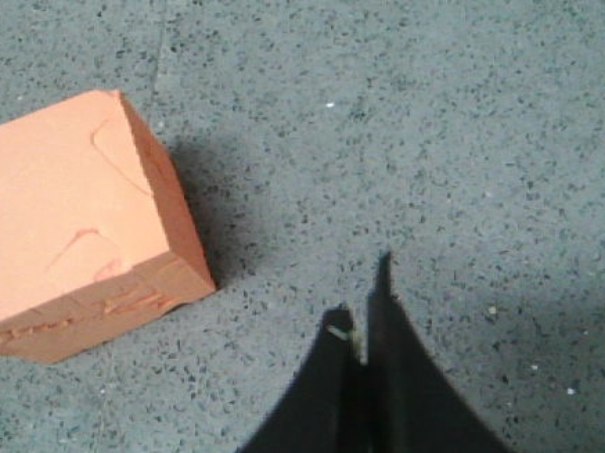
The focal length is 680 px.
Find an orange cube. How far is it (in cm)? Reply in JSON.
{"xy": [67, 244], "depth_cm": 19.6}
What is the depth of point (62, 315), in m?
0.20
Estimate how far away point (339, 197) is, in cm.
26.1
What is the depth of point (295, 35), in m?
0.29
